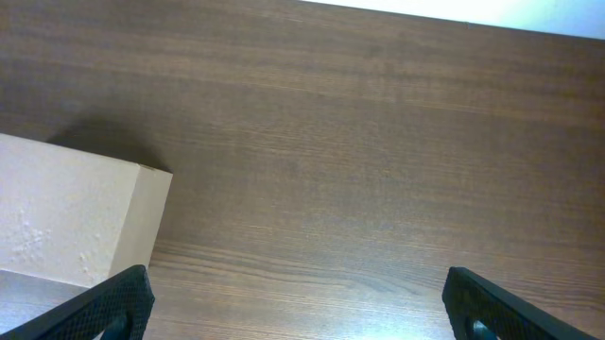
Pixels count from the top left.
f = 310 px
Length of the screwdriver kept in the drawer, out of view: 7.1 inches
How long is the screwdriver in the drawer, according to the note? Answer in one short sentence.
The screwdriver is 7.1 inches long.
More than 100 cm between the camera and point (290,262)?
No.
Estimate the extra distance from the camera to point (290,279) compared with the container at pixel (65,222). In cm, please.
10.1 cm.
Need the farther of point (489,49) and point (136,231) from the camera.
Point (489,49).
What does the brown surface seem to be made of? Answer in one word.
Wood
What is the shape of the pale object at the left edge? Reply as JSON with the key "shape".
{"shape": "rectangular box"}
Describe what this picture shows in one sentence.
A pale box-like object sits at the left on a brown wood-grain surface, with two dark gripper fingers showing at the bottom corners.
